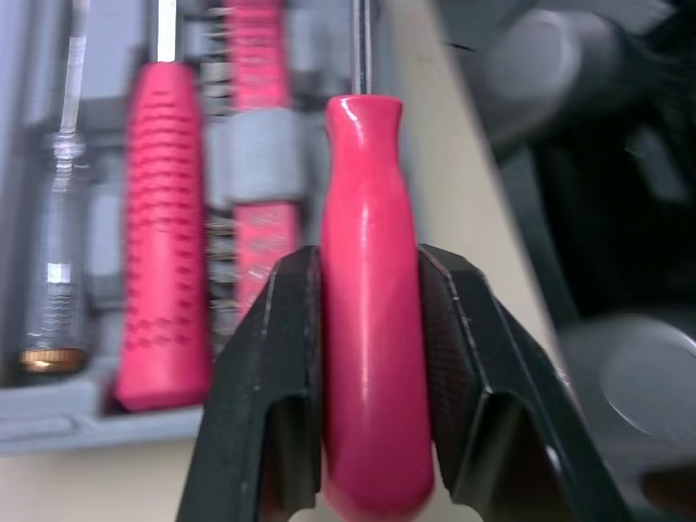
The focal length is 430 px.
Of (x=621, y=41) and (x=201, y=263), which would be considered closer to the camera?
(x=201, y=263)

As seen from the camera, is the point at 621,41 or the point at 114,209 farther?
the point at 621,41

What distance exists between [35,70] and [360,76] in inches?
3.74

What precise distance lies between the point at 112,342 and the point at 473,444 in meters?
0.097

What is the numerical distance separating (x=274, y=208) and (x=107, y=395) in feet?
0.207

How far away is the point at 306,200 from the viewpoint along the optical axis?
0.390 feet

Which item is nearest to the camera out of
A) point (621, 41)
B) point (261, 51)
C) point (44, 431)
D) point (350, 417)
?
point (350, 417)

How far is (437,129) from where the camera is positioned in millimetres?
150

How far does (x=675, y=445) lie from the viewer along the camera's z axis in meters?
0.237

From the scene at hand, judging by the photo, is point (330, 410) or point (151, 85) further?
point (151, 85)

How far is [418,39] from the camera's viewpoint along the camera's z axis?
0.164 m

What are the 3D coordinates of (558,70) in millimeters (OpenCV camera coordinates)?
(148, -134, 294)

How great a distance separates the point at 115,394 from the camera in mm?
106

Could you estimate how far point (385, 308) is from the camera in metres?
0.076

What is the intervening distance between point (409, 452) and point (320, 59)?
115mm

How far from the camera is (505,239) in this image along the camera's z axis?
5.80 inches

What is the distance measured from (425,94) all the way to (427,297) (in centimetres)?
10.3

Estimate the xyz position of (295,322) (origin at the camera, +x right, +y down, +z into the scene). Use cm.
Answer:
(-0.8, 0.9, 6.4)

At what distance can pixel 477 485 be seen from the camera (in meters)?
0.064

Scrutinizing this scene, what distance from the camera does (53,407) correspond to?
0.340 ft

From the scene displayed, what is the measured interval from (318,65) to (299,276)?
0.284ft

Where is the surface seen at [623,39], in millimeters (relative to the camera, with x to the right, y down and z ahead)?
(191, -153, 290)

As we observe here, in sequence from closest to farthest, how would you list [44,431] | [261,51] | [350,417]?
[350,417]
[44,431]
[261,51]
